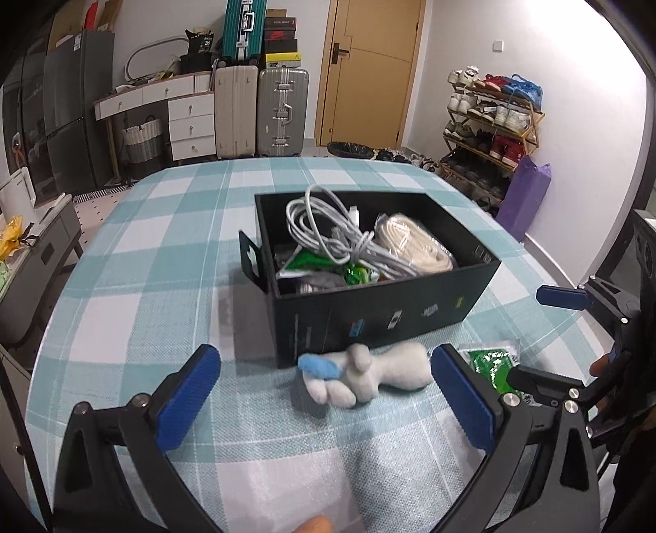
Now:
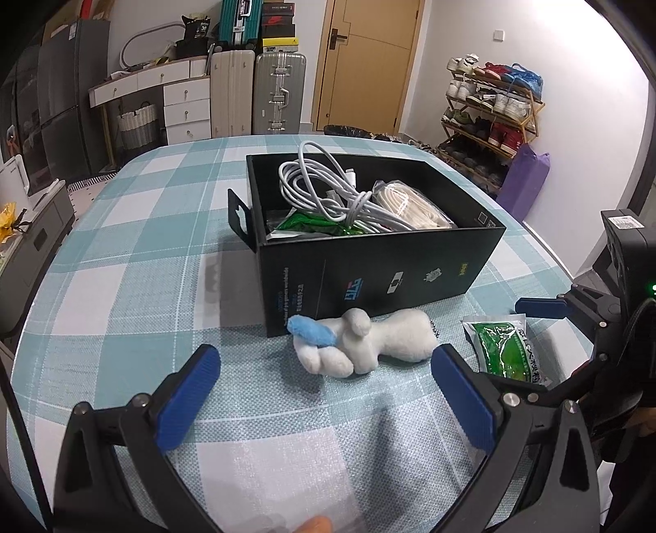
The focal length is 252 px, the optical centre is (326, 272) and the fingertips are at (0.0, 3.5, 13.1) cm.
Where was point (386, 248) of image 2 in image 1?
[386, 293]
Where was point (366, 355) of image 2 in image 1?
[368, 386]
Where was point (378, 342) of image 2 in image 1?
[379, 374]
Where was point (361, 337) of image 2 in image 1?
[362, 372]
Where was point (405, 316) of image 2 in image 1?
[403, 349]
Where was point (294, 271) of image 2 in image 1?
[303, 317]
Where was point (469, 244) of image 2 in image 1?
[465, 280]
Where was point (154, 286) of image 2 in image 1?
[169, 317]
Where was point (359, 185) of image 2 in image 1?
[362, 222]
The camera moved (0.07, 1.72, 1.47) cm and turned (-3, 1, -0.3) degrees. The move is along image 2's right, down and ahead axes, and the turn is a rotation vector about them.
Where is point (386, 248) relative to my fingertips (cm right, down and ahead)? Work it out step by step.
In image 1: (386, 293)
Lens distortion: small
With the camera's turn undone = (386, 293) rotated by (3, -1, 0.3) degrees = (381, 280)
Shift in y = 280 - 248 = 32 px
Pixels from centre = 280 - 272 = 8 px
Depth = (focal length × move down - pixels from centre × move ahead) / shift = (252 × 1.72 - 8 × 1.47) / 32 = (433.44 - 11.76) / 32 = 421.68 / 32 = 13.2 cm
Right of the camera = (x - centre x) × depth / focal length = (386 - 326) × 13.2 / 252 = 3.1 cm
Down from the camera = (y - centre y) × depth / focal length = (248 - 272) × 13.2 / 252 = -1.3 cm
From the fingertips = (right, down, depth) - fingertips = (3.1, -1.3, 13.2) - (0.0, 3.5, 13.1) = (3.1, -4.8, 0.1) cm
Between the fingers? no
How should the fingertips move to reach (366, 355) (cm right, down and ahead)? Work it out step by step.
In image 1: (368, 386)
Lens distortion: too large to triangulate
Estimated depth ≈ 12.9 cm
Right of the camera ≈ 2.1 cm
Down from the camera ≈ 4.4 cm
From the fingertips = (right, down, depth) - fingertips = (2.1, 4.4, 12.9) - (0.0, 3.5, 13.1) = (2.1, 0.9, -0.2) cm
Between the fingers? maybe
